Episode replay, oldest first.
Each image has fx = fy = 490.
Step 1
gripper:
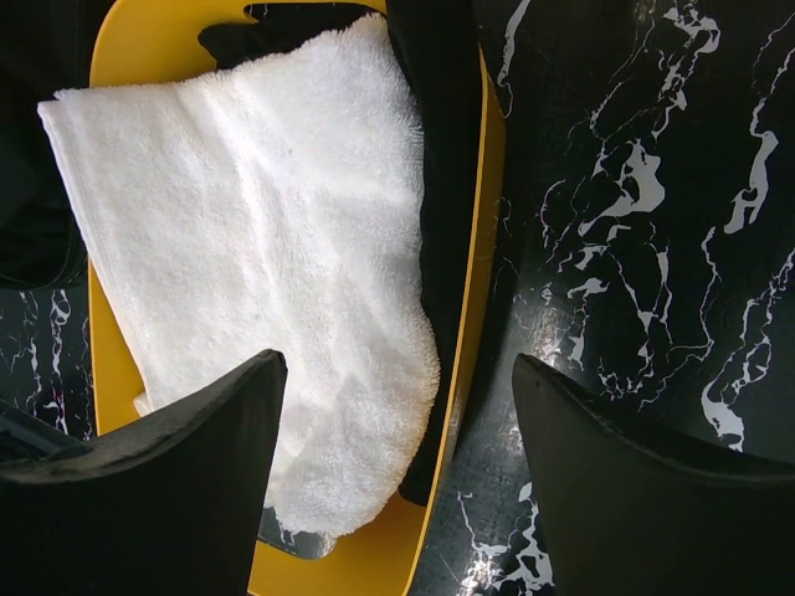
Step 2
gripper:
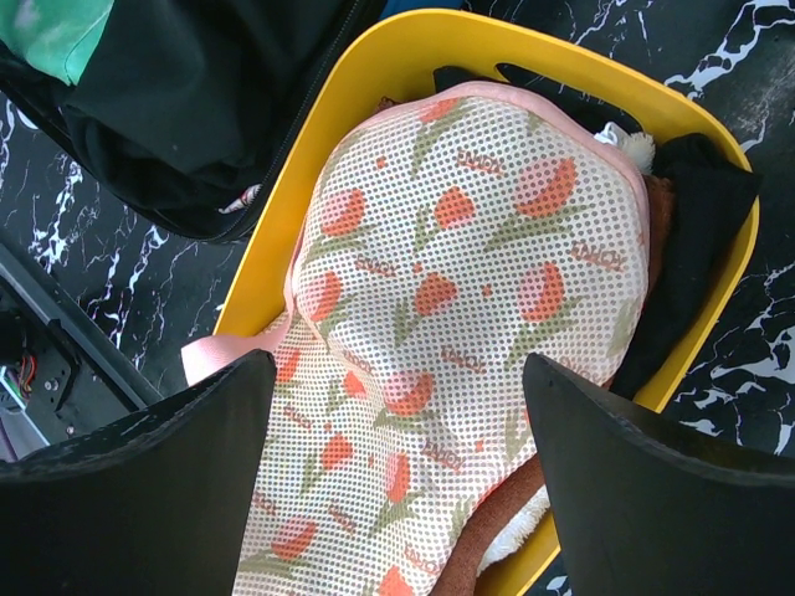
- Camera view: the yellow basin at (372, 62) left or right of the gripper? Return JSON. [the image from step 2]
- {"value": "left"}
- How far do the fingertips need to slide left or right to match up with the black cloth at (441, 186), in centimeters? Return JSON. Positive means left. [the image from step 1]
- {"left_cm": -1.7}
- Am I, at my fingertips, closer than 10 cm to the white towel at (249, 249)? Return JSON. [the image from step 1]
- {"value": false}
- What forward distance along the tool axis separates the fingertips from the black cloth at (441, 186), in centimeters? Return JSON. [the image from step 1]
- {"value_cm": 6.9}
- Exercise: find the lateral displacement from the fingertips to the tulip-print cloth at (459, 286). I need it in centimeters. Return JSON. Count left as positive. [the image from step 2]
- {"left_cm": -3.0}
